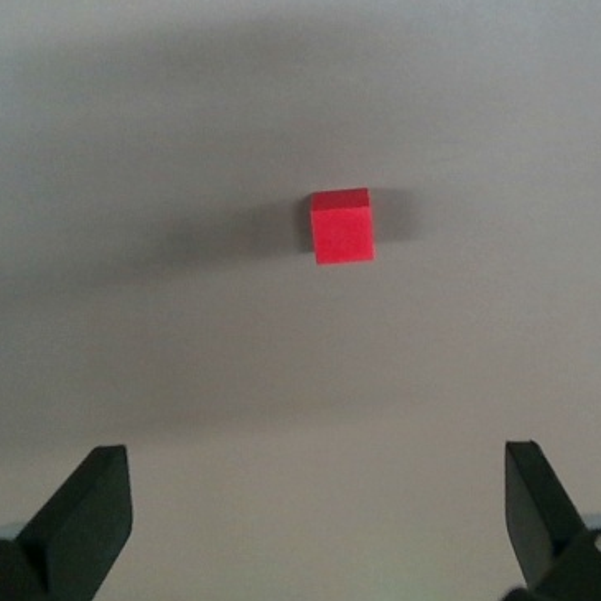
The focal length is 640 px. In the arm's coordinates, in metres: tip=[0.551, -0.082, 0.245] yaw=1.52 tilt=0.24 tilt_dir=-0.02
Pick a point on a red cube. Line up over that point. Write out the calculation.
Red cube: pixel (340, 228)
Spot straight below the gripper: (336, 178)
Error right in the image ≈ 0.003 m
Error up in the image ≈ -0.020 m
Image right, in the arm's axes = (cos(yaw), sin(yaw)) = (cos(1.52), sin(1.52)) = (0.051, 0.999)
Image up, in the arm's axes = (-sin(yaw), cos(yaw)) = (-0.999, 0.051)
Move = error right × image right + error up × image up = 0.003 × (0.051, 0.999) + (-0.020) × (-0.999, 0.051) = (0.020, 0.002) m
Target = tip + move = (0.551, -0.082) + (0.020, 0.002) = (0.571, -0.080) m
Length of the move = √(0.020² + 0.002²) = 0.02010 m
Lined up before moving (within 0.02 m)? 0.02010 ≥ 0.02, so no
